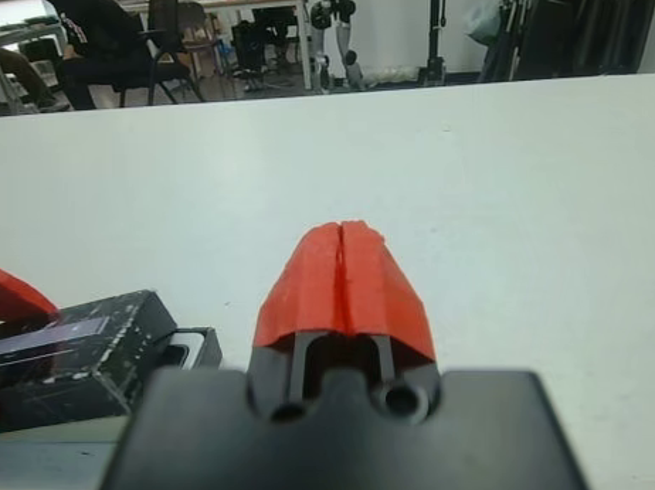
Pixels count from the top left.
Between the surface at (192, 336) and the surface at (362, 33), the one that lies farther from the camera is the surface at (362, 33).
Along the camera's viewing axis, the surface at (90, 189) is 0.431 metres out.
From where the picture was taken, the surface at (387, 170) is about 0.400 metres away.
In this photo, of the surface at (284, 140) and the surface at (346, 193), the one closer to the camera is the surface at (346, 193).
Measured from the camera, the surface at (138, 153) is 0.512 metres away.
